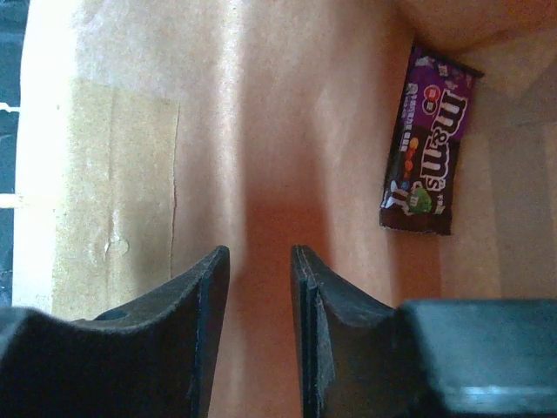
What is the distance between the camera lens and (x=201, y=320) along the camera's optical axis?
96 mm

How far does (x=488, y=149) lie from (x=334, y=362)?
0.836 feet

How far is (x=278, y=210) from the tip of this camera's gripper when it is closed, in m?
0.076

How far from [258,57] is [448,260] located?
20.9 centimetres

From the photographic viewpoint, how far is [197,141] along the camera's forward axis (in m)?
0.212

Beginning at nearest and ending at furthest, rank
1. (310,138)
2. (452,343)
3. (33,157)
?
(452,343), (33,157), (310,138)

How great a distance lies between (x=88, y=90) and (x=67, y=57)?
21mm

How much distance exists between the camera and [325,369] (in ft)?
0.255

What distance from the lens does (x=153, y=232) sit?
7.99 inches

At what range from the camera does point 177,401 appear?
0.074 metres

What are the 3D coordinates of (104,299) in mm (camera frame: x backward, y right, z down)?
(-191, -98, 49)

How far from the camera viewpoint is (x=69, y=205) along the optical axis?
190 millimetres

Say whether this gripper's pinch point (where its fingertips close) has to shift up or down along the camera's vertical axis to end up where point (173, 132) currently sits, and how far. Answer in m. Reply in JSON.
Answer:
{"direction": "up", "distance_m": 0.066}

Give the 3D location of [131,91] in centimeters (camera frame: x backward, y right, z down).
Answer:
(-20.4, -8.9, -7.3)

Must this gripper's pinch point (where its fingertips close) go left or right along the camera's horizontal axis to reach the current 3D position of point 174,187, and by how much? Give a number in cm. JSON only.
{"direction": "left", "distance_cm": 5.6}

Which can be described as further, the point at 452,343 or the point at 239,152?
the point at 239,152

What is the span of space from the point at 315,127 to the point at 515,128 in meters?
0.146

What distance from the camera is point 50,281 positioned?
0.184m

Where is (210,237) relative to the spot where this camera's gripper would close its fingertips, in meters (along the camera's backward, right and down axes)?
(-0.061, -0.034, -0.001)

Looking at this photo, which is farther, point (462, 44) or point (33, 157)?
point (462, 44)

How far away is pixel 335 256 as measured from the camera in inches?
9.23

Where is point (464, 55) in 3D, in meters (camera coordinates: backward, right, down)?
(-0.260, 0.142, -0.121)

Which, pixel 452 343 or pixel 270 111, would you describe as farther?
pixel 270 111

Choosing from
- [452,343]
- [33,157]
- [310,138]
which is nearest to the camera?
[452,343]

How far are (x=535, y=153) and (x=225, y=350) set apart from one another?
9.73 inches

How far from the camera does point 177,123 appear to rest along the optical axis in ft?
0.698

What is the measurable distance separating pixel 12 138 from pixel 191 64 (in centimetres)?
11.3
